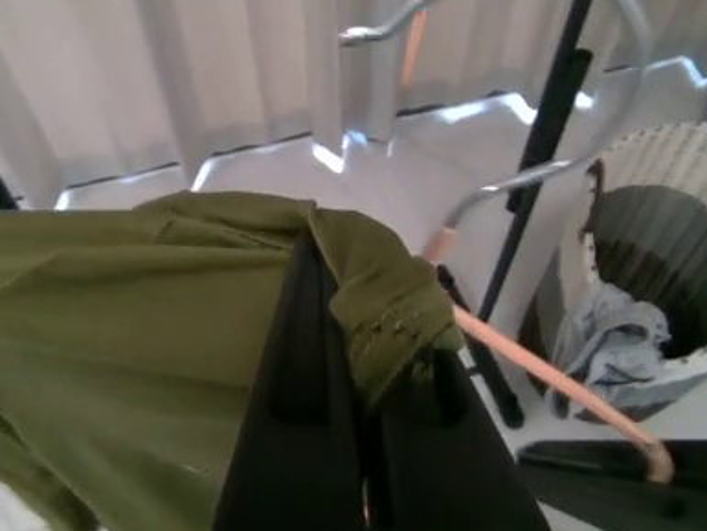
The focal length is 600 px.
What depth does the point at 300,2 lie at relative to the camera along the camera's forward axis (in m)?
1.378

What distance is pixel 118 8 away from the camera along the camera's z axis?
1.226m

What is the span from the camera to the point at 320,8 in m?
1.359

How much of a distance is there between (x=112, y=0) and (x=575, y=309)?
1095 millimetres

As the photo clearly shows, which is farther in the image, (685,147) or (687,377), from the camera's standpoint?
(685,147)

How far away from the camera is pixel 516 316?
1.386m

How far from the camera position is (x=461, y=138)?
1734mm

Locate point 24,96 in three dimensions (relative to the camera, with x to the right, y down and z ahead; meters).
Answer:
(-0.784, -0.404, 1.333)

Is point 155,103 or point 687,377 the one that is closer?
point 687,377

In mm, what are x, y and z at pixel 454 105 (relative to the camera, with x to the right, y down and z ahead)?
(294, -472, 1788)

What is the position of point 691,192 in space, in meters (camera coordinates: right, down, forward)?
(0.647, -0.142, 1.210)

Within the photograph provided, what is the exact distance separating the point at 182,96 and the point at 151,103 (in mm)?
92

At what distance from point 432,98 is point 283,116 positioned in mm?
442

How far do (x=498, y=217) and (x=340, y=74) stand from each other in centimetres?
54.3

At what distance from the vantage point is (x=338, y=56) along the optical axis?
143.9cm

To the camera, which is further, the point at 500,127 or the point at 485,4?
the point at 500,127

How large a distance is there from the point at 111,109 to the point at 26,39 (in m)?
0.260

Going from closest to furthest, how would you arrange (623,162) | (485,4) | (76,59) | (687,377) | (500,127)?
(687,377), (623,162), (76,59), (485,4), (500,127)

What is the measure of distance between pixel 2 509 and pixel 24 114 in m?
0.895

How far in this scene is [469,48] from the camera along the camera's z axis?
163.3cm

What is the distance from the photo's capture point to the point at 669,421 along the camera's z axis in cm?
126.5

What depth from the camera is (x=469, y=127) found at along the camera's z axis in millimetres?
1760

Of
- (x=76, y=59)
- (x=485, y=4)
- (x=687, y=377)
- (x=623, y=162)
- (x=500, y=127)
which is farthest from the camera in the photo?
(x=500, y=127)
